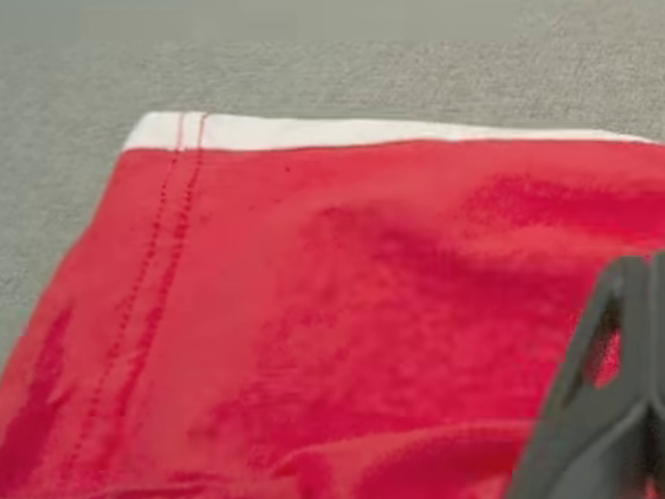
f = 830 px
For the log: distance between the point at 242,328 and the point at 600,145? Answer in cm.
approximately 7.5 centimetres

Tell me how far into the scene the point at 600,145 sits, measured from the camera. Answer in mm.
approximately 160 millimetres

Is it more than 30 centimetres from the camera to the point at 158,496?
no

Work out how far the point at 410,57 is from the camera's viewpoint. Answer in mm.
approximately 310 millimetres

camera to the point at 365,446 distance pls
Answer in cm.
approximately 13.1 centimetres

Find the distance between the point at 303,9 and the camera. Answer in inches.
approximately 14.5 inches

